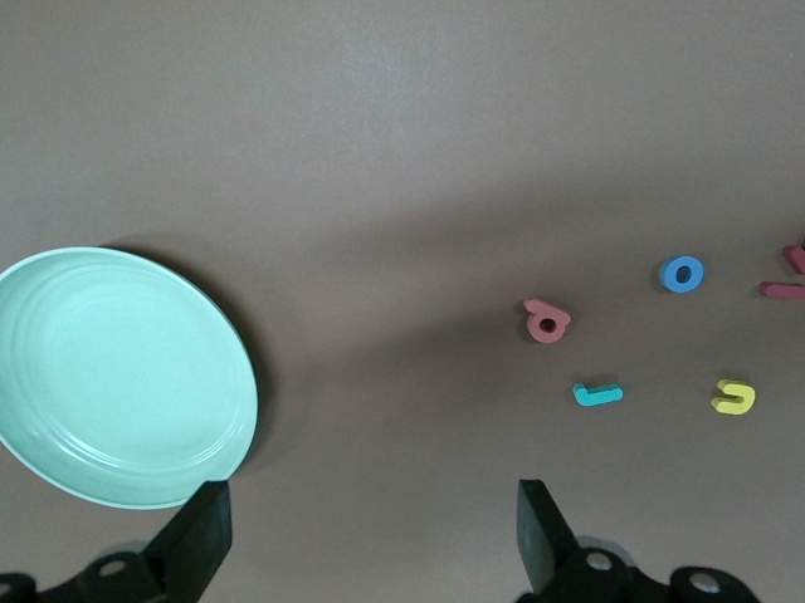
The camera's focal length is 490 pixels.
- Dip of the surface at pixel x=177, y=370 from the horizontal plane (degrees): 2°
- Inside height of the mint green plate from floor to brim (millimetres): 22 mm
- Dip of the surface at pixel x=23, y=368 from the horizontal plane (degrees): 24°
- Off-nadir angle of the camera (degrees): 17°
